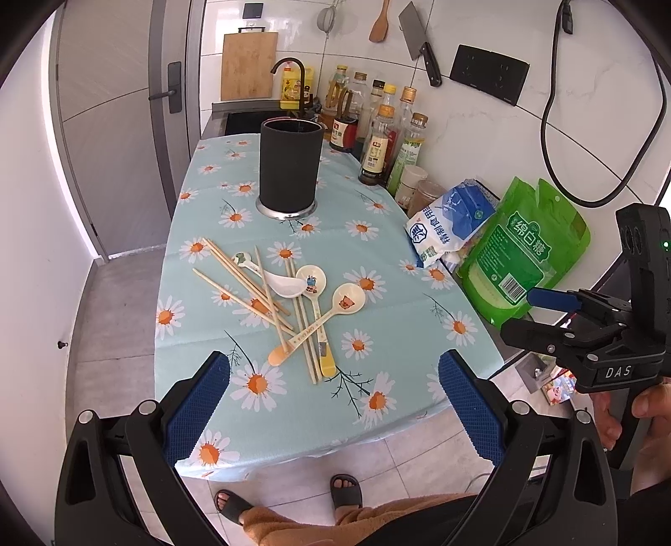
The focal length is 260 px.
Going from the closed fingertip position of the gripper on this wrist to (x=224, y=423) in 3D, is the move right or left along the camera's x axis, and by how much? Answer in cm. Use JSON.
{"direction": "left", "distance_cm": 11.7}

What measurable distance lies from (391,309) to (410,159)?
34.8 centimetres

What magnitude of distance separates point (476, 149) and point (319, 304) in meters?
0.395

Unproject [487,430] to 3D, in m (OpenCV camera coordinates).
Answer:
(0.051, 0.050, 0.066)

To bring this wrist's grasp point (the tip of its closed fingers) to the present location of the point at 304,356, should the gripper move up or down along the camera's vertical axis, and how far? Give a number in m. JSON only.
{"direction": "down", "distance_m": 0.053}

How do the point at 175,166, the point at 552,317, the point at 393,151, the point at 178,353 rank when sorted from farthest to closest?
1. the point at 175,166
2. the point at 393,151
3. the point at 552,317
4. the point at 178,353

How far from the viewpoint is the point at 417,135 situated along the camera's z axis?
467 millimetres

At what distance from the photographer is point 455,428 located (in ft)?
3.459

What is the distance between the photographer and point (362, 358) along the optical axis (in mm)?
302

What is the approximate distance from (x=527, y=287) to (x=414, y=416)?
0.806ft

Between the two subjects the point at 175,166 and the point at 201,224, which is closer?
the point at 201,224

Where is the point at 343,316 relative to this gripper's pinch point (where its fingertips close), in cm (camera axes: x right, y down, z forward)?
(0.8, 1.2, 20.7)

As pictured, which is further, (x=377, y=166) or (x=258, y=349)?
(x=377, y=166)

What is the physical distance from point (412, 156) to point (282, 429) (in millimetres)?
546

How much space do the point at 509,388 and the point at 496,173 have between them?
1447mm

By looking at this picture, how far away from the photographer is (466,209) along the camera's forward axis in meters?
0.386

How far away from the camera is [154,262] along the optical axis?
1.397 metres

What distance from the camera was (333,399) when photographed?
0.865 ft

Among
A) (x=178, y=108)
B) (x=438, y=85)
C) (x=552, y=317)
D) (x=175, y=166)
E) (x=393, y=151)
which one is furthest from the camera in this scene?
(x=175, y=166)

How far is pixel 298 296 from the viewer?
13.53 inches

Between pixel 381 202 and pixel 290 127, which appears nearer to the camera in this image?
pixel 290 127

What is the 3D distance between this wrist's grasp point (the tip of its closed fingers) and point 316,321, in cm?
18.0

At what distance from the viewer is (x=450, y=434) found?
103.0 cm

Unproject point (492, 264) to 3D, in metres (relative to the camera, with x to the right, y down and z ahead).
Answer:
(0.242, -0.026, 0.351)

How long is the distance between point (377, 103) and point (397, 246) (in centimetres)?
42.0

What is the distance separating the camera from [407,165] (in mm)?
493

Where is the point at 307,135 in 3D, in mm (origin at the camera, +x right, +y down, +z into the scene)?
(-46, -222, 351)
